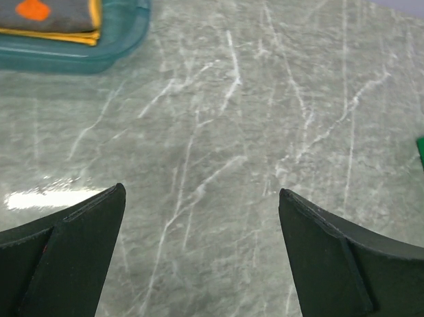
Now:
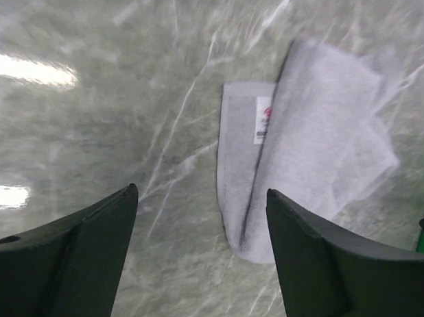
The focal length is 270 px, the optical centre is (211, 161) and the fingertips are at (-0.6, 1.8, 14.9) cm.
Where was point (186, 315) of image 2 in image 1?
[229, 313]
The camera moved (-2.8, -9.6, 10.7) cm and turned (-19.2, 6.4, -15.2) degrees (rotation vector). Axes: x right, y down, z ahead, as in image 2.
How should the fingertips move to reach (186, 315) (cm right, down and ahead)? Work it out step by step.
Same point in image 1: (229, 313)
Lens distortion: small
With the camera's turn undone = (229, 313) rotated by (19.2, -6.4, 15.2) degrees = (174, 207)
Shift in y = 207 - 315 = -108 px
Pixels from centre = 207 - 161 = 46 px
Depth = (focal length · move down - pixels from centre · move ahead) / shift = (270 · (-9.6) - 46 · 10.7) / (-108) = (-2592 - 492.2) / (-108) = -3084.2 / (-108) = 28.6 cm
Right of the camera ≈ -2.7 cm
Down from the camera ≈ 16.5 cm
From the fingertips = (right, down, depth) - fingertips = (-2.7, 16.5, 28.6) - (-0.6, 1.8, 14.9) = (-2.1, 14.7, 13.7) cm
If I closed now, would that point be between the fingertips? no
